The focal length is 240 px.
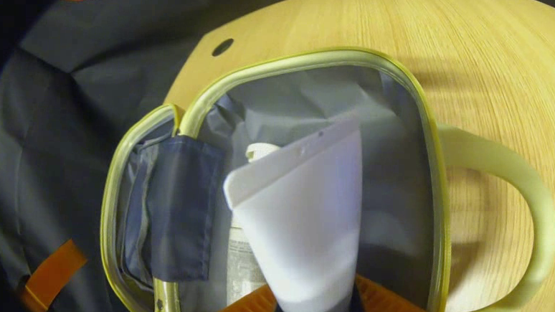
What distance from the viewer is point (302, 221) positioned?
0.227 feet

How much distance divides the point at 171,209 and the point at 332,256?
161 mm

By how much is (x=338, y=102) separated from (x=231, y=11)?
1.267 ft

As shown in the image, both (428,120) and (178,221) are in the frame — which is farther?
(178,221)

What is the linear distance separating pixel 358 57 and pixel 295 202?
13.2 cm

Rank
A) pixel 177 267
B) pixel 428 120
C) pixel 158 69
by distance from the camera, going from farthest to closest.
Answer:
pixel 158 69 > pixel 177 267 > pixel 428 120

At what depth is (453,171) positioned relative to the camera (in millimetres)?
134

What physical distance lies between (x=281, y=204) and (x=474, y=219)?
149mm

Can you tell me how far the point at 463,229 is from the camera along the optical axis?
115mm

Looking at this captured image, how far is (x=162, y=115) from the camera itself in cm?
28.0

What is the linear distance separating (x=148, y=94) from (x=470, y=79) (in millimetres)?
629

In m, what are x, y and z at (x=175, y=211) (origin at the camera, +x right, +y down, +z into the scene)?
(-0.095, 0.053, 0.190)

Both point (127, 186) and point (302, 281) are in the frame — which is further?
point (127, 186)

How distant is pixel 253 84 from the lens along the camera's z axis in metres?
0.204

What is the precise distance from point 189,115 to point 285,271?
19.4cm

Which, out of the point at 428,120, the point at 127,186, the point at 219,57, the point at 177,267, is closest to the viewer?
the point at 428,120

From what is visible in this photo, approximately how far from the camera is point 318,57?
0.159 metres

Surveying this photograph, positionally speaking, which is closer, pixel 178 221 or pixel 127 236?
pixel 178 221

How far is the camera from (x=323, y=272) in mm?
78

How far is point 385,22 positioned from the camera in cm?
21.4

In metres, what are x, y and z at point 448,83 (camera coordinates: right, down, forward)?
(0.148, -0.080, 0.156)

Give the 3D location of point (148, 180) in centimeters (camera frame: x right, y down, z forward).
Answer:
(-18.9, 3.4, 29.7)

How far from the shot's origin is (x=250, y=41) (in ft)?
1.098
